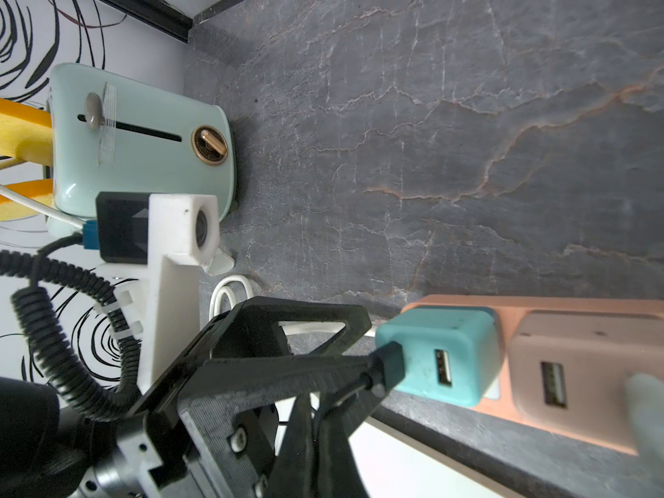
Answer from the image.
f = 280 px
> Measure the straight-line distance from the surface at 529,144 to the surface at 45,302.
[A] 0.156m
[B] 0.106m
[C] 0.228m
C
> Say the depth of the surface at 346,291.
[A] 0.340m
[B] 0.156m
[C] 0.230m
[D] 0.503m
C
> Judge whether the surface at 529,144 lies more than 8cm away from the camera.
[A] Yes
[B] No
A
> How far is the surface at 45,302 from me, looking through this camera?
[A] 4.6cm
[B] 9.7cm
B
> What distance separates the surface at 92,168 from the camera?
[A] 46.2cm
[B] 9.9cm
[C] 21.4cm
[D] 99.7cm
C
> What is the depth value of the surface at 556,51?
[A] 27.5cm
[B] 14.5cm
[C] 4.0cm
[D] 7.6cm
B
